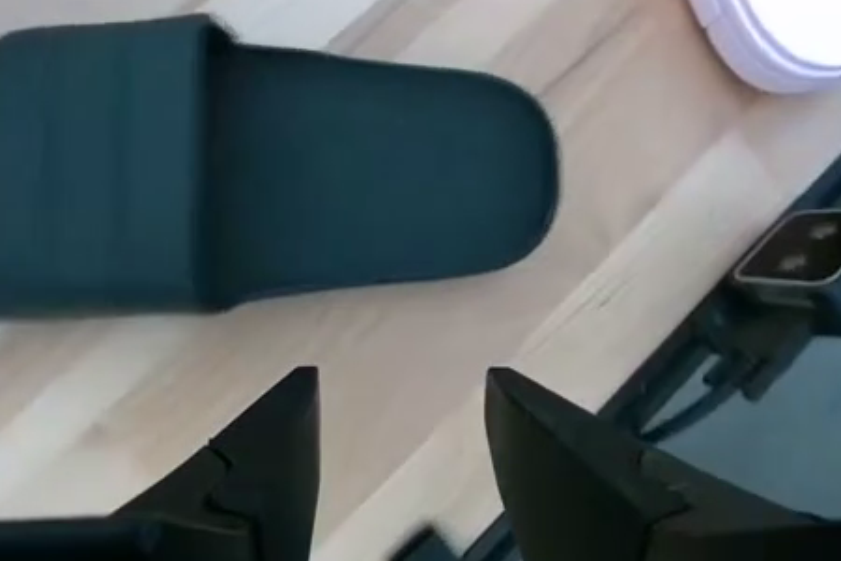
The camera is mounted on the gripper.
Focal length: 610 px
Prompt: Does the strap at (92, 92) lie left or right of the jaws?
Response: Left

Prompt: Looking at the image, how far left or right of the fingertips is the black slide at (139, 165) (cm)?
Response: Left: 6.9 centimeters

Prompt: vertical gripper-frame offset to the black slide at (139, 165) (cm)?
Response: Up: 2.9 centimeters

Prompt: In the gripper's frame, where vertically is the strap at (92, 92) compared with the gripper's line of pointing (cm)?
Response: Up: 4.8 centimeters

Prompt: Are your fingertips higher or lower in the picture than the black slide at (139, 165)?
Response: Lower

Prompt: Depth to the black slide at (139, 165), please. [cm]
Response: Around 16.9 centimeters

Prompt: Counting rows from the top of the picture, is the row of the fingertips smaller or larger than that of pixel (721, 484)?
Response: Smaller

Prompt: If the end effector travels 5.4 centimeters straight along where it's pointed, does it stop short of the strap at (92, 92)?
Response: Yes

